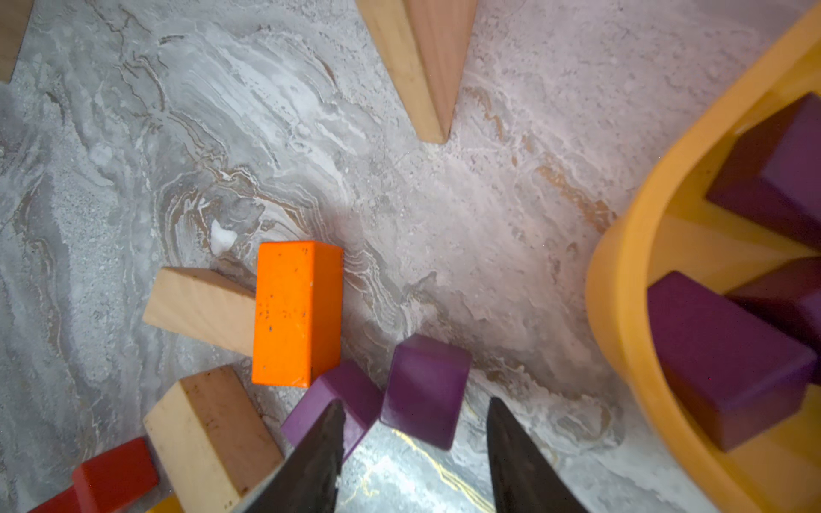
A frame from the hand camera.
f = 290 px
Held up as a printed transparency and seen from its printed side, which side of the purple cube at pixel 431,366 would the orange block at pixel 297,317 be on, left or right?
Left
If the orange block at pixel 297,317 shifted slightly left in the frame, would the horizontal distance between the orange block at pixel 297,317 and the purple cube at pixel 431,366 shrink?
No
